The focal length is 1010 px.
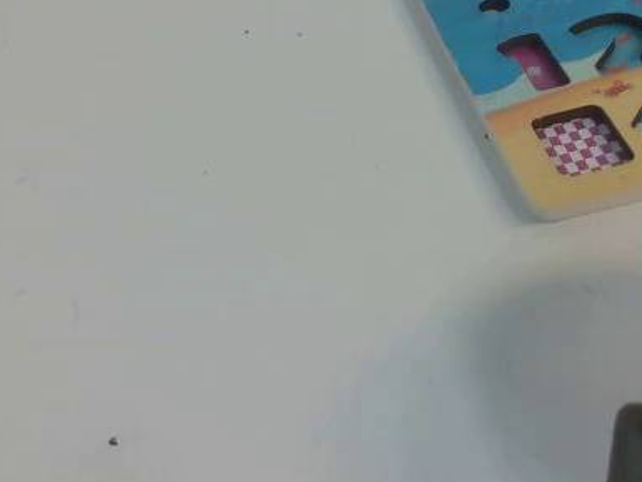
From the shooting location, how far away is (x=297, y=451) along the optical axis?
0.270 metres

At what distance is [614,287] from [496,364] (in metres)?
0.044

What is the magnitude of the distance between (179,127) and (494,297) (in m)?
0.153

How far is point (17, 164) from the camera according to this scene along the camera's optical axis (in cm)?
39.2

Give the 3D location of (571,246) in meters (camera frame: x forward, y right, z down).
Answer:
(0.310, 0.076, 0.002)

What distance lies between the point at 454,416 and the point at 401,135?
0.127m

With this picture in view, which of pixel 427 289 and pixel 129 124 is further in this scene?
pixel 129 124

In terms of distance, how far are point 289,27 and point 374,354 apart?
0.635 ft

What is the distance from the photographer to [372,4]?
43.9 cm

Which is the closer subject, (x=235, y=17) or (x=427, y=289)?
(x=427, y=289)

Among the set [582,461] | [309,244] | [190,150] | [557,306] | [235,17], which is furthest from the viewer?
[235,17]

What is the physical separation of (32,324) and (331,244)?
99 mm

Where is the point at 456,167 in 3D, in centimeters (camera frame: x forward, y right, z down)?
(34.6, 4.6, -2.5)

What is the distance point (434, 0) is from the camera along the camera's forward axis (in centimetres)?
42.2

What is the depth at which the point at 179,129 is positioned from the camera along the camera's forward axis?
39.1 cm

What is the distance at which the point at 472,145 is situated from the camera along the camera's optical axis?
0.354 m

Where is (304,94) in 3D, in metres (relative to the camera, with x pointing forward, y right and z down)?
(0.396, -0.007, -0.057)

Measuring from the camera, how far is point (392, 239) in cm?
32.5

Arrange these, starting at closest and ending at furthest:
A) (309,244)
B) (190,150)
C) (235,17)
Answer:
(309,244)
(190,150)
(235,17)

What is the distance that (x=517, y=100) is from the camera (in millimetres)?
361

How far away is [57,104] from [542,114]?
0.648 ft

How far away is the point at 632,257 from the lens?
0.993 feet
